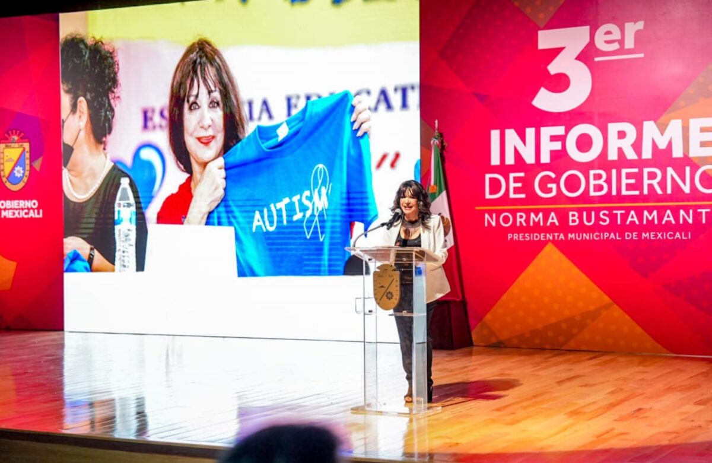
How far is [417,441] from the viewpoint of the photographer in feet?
15.6

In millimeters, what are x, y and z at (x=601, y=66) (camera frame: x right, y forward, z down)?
(2106, 8297, -1419)

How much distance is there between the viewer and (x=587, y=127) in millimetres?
8359

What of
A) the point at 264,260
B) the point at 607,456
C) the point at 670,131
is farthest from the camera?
the point at 264,260

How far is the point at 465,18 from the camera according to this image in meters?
8.77

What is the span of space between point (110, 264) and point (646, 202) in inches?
213

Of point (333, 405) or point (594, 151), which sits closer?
point (333, 405)

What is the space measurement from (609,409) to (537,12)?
164 inches

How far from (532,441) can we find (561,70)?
4.53 m

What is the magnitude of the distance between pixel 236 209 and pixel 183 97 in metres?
1.28

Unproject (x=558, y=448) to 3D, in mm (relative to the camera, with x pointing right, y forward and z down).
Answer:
(961, 4582, 1028)

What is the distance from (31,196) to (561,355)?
235 inches

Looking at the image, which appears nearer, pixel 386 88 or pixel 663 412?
pixel 663 412

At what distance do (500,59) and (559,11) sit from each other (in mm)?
657

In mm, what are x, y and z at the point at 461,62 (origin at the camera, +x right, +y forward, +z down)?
(960, 8805, -1543)

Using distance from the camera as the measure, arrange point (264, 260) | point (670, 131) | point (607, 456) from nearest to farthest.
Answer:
point (607, 456)
point (670, 131)
point (264, 260)

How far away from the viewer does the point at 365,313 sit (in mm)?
5449

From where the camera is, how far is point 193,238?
976 centimetres

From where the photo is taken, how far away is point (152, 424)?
5.12 meters

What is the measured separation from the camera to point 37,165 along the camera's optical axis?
1049 cm

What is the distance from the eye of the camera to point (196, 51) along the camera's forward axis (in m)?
9.70

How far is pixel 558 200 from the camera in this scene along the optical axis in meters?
8.48
